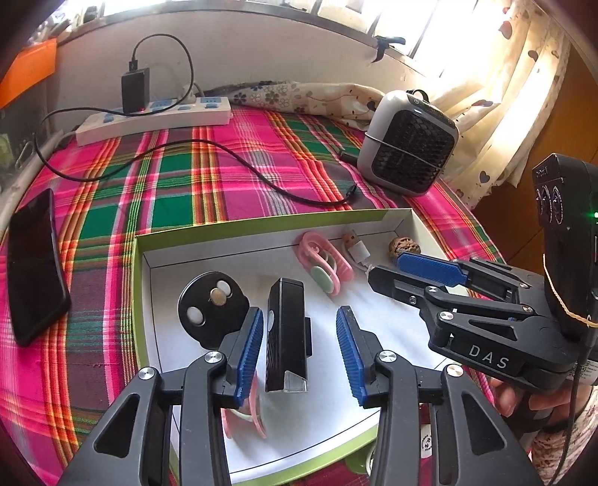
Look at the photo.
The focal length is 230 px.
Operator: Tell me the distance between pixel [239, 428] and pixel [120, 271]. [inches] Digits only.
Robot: 5.2
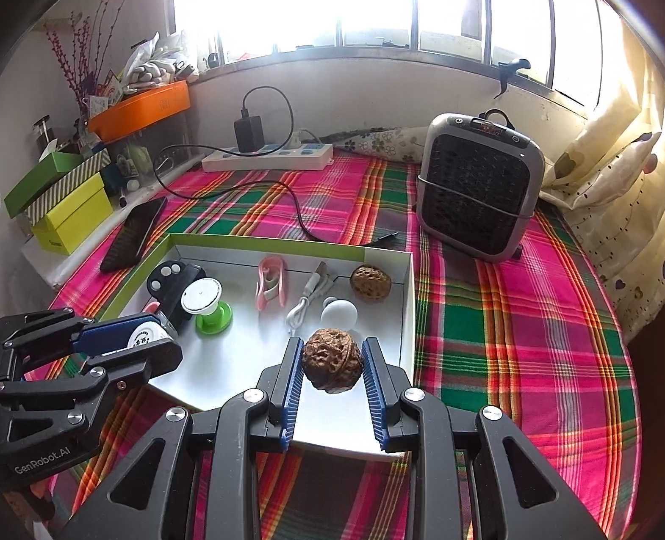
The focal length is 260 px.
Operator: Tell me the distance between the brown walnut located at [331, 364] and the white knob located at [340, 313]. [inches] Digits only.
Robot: 3.0
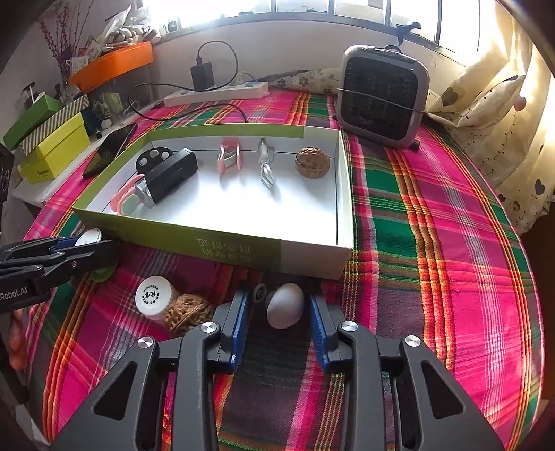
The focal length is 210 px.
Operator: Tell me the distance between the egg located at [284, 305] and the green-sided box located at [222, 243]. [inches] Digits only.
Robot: 2.0
